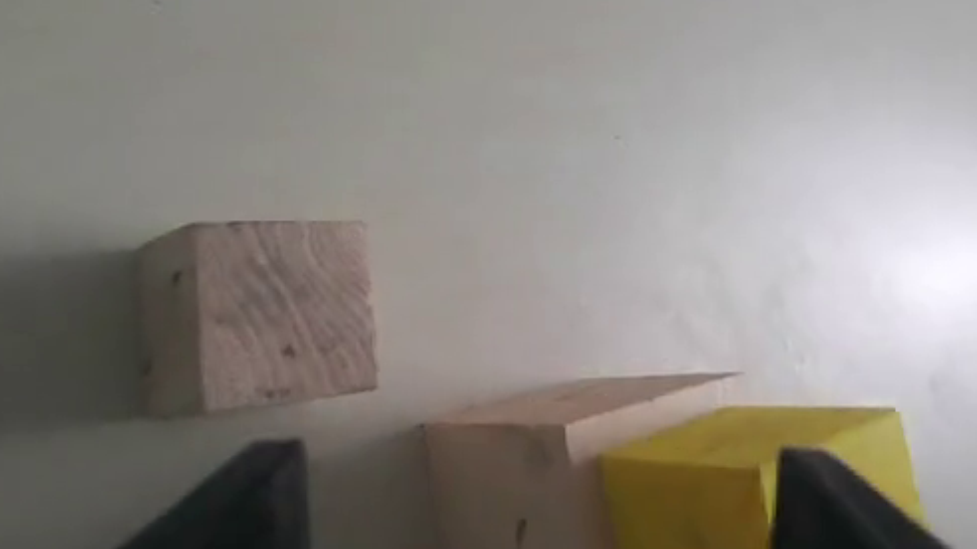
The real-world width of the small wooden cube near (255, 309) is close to 6.6 centimetres.
